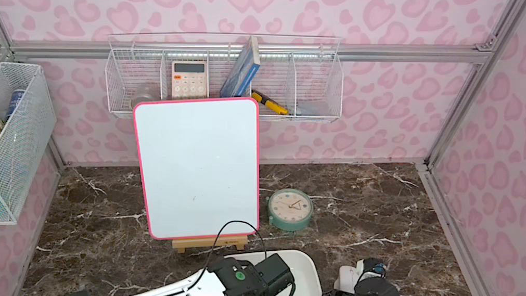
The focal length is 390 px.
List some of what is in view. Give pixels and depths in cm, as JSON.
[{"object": "green round clock", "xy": [290, 209], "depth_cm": 108.0}, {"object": "pink framed whiteboard", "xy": [191, 194], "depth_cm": 94.2}]
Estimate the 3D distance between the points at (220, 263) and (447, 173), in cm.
94.6
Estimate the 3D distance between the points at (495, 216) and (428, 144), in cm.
31.7
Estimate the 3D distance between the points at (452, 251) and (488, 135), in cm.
31.9
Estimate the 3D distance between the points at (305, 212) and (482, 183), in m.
0.478
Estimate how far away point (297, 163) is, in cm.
124.6
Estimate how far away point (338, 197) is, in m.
1.149
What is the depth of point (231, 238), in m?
0.979
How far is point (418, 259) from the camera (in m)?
1.010
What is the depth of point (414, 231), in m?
1.068
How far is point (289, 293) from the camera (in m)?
0.672
